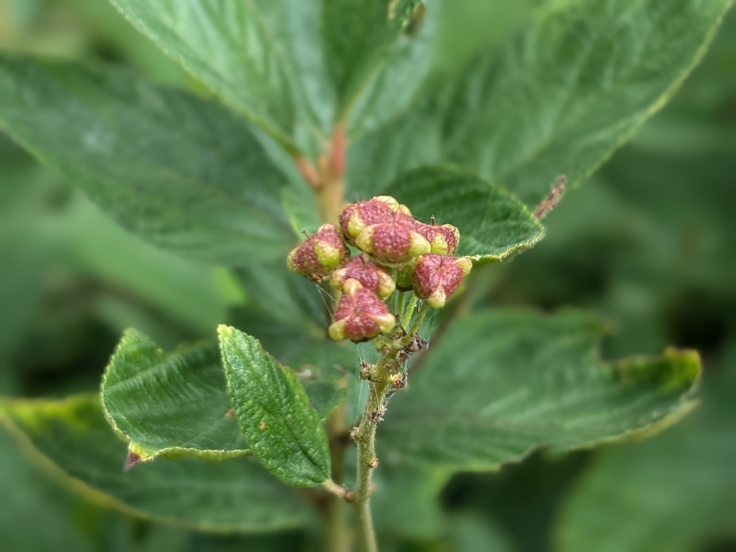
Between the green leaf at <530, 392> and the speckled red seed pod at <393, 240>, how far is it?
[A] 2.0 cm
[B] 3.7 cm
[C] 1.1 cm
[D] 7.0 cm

B

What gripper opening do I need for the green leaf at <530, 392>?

1.2 cm.

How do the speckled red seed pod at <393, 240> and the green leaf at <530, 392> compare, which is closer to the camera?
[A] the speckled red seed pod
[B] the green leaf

A

